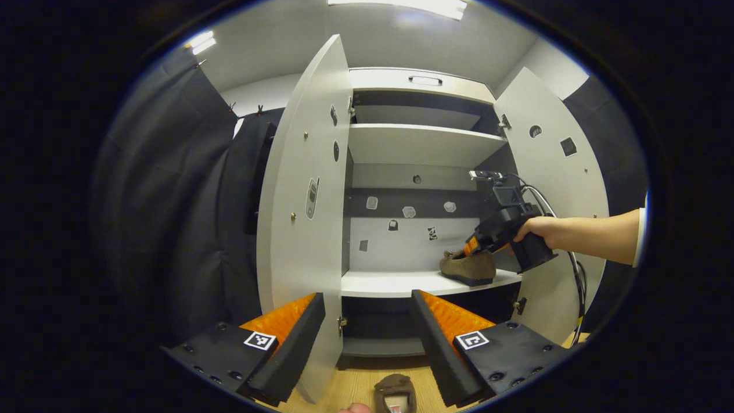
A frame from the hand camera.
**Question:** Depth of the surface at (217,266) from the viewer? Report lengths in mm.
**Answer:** about 672 millimetres

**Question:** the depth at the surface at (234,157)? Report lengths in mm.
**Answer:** about 857 millimetres

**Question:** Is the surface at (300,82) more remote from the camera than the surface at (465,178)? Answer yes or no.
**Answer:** no

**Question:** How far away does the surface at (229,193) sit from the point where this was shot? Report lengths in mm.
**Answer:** about 803 millimetres

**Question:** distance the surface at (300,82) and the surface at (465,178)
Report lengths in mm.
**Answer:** about 781 millimetres

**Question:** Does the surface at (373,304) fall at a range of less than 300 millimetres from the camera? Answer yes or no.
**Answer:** no

